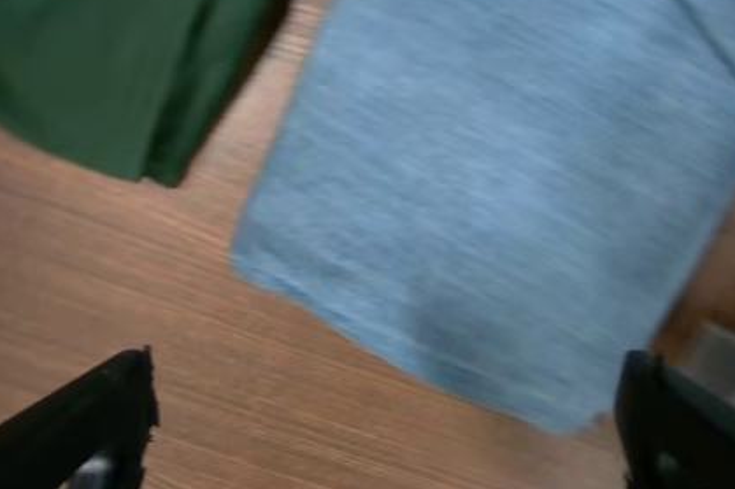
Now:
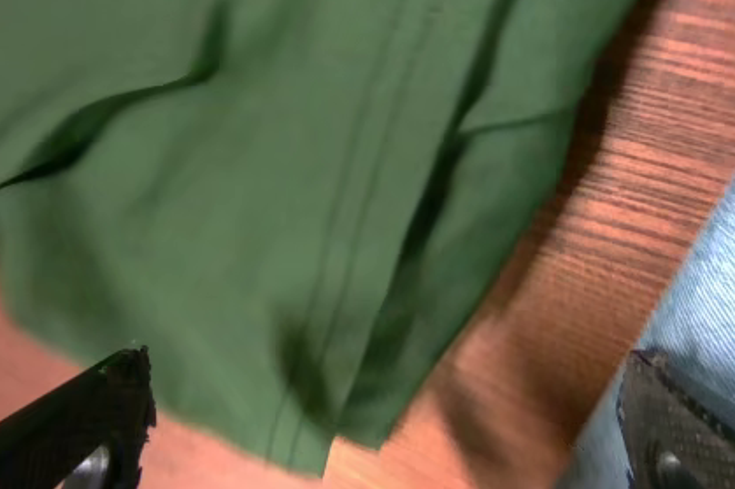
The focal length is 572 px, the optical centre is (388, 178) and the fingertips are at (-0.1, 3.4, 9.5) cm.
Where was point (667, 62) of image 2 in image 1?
out of view
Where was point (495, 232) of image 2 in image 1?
[236, 29]
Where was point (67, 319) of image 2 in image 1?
out of view
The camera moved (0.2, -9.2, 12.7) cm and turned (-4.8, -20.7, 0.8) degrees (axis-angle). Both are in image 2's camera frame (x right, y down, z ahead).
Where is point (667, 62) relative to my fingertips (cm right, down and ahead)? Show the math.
Same point in image 1: out of view, so can't triangulate
Depth by eye: about 11.5 cm
Right of the camera = (x - centre x) * depth / focal length = (667 - 388) * 11.5 / 572 = 5.6 cm
Down from the camera = (y - centre y) * depth / focal length = (62 - 178) * 11.5 / 572 = -2.3 cm
Offset = (right, down, depth) - fingertips = (5.6, -2.3, 11.5) - (-0.1, 3.4, 9.5) = (5.7, -5.7, 2.0) cm
Between the fingers? no
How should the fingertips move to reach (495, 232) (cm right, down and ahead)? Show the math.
Same point in image 1: (236, 29)
Lens distortion: small
Corrected for the turn = (236, 29) rotated by (4.8, 20.7, -0.8) degrees = (443, -18)
Shift in y = -18 - 232 = -250 px
Pixels from centre = -18 - 178 = -196 px
Depth = (focal length * move down - pixels from centre * move ahead) / shift = (572 * (-9.2) - (-196) * 12.7) / (-250) = (-5262.4 - (-2489.2)) / (-250) = -2773.2 / (-250) = 11.1 cm
Right of the camera = (x - centre x) * depth / focal length = (495 - 388) * 11.1 / 572 = 2.1 cm
Down from the camera = (y - centre y) * depth / focal length = (232 - 178) * 11.1 / 572 = 1.0 cm
Offset = (right, down, depth) - fingertips = (2.1, 1.0, 11.1) - (-0.1, 3.4, 9.5) = (2.2, -2.4, 1.6) cm
Between the fingers? no
